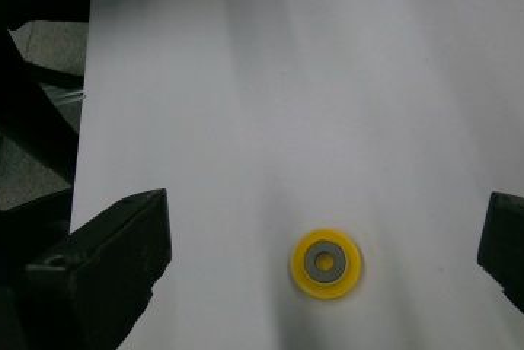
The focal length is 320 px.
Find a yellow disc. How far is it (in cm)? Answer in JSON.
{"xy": [325, 290], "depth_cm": 13.3}
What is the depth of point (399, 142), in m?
0.164
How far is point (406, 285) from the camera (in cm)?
13.5
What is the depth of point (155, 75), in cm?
20.4
